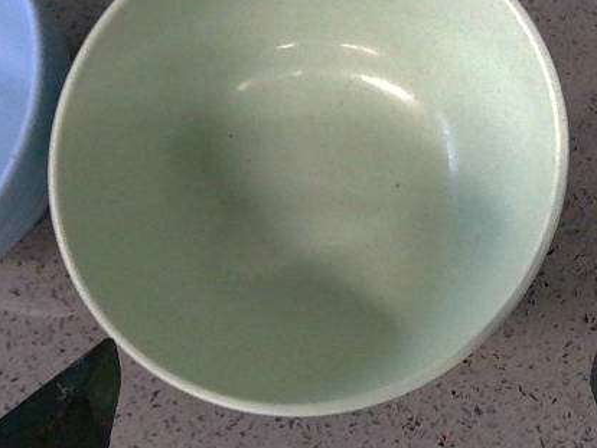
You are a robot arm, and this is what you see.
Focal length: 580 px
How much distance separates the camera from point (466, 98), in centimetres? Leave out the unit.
17.3
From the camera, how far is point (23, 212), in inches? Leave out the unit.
6.8
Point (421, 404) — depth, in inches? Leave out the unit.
7.3
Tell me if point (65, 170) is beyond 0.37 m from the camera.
no
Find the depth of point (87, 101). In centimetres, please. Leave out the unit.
15.9
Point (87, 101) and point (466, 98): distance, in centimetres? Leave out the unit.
11.0
